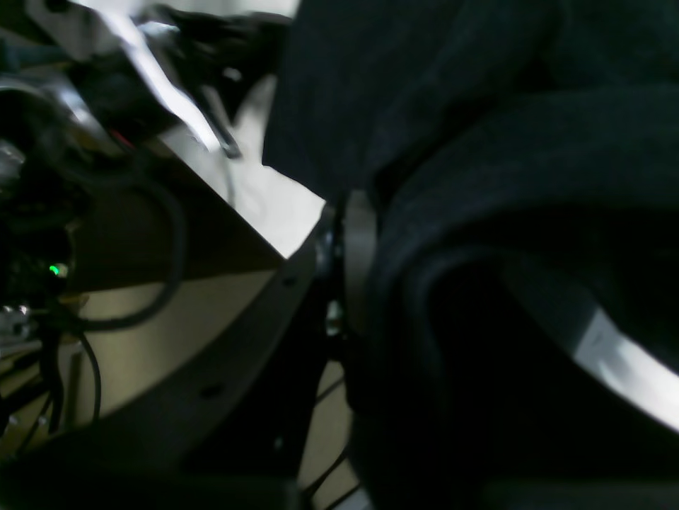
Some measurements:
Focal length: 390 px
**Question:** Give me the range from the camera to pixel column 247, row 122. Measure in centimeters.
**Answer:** 36.8 cm

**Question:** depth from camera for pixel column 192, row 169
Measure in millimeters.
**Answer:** 453 mm

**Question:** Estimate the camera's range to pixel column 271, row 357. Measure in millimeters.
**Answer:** 65 mm

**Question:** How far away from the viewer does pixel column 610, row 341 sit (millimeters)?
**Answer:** 179 mm

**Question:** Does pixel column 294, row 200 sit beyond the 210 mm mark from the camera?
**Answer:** Yes

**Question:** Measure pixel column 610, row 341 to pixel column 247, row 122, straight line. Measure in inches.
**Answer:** 13.1 in

